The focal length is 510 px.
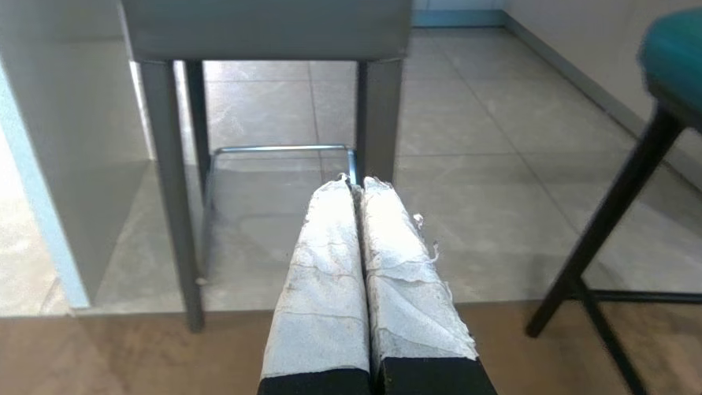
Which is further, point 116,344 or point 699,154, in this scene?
point 699,154

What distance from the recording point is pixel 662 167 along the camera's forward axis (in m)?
1.540

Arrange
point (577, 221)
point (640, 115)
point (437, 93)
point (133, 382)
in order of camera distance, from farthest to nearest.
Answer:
point (437, 93) → point (640, 115) → point (577, 221) → point (133, 382)

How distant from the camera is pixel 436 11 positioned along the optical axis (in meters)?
2.533

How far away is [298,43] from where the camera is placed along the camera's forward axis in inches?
26.89

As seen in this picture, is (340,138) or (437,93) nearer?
(340,138)

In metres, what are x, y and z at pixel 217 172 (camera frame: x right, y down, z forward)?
(-0.376, -0.070, 1.415)

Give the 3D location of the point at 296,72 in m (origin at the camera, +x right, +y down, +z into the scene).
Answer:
(-0.220, -0.493, 2.044)

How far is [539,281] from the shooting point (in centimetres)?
112.9

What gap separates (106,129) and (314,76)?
104.6 cm

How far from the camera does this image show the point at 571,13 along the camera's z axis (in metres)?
1.966

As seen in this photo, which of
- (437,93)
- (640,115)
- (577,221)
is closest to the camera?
(577,221)

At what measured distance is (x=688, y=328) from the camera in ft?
3.428

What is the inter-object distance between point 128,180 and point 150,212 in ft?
0.324

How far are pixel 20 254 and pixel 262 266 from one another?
55.8cm

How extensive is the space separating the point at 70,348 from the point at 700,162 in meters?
1.544

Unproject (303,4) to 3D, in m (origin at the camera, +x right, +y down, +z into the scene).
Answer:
(-0.061, -0.244, 0.655)

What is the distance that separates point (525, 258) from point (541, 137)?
24.70 inches

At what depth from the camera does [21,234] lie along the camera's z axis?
1.153m

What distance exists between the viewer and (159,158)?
0.751 meters

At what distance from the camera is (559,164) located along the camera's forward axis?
154.6 cm

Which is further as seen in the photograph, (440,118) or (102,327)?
(440,118)

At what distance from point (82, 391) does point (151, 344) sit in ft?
0.462
